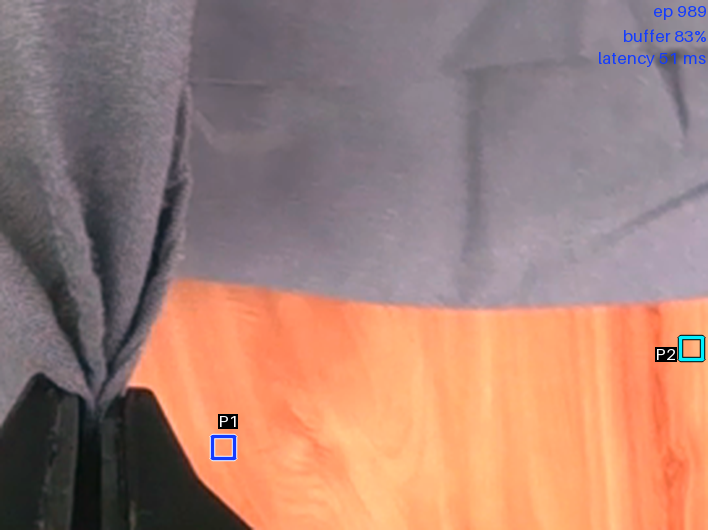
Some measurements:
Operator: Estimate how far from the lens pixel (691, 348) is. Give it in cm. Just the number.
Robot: 34.7
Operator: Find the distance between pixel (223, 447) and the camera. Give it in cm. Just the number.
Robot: 30.8
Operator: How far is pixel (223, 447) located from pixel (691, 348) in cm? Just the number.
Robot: 13.7
